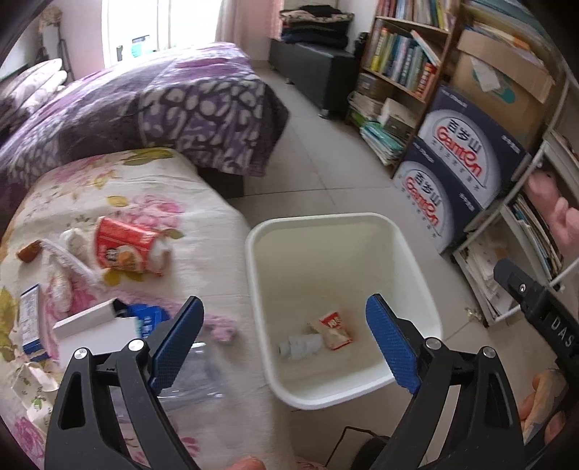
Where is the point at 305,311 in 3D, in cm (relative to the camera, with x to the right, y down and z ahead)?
(4.3, 15.2, 45.6)

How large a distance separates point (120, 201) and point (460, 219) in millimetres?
829

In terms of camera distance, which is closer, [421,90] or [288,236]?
[288,236]

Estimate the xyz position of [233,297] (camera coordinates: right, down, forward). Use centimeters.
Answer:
(-5.4, 5.9, 22.1)

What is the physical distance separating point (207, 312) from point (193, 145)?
0.372 metres

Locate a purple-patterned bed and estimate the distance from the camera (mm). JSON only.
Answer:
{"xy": [137, 105], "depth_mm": 337}

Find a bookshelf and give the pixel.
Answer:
(402, 54)

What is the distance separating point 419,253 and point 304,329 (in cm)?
46.0

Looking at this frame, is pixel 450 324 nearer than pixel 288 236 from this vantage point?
No

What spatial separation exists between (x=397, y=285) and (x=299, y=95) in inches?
57.74

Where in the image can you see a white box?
[94,321]

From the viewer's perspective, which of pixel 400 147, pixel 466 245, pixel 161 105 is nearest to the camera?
pixel 161 105

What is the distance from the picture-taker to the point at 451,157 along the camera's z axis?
0.522m

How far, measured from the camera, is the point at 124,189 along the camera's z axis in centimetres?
28.4

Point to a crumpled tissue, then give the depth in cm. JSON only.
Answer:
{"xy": [300, 345], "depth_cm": 40.0}

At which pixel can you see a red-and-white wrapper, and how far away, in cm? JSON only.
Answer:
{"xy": [334, 325], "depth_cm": 42.6}

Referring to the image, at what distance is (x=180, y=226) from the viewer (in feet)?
0.859

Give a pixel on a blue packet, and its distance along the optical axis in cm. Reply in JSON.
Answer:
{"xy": [150, 316], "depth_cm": 17.4}

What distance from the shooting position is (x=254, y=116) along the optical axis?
42.9 centimetres

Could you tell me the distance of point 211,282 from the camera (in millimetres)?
226

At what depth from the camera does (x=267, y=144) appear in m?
0.508

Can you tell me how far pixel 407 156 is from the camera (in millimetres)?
697

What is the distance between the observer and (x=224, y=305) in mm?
214
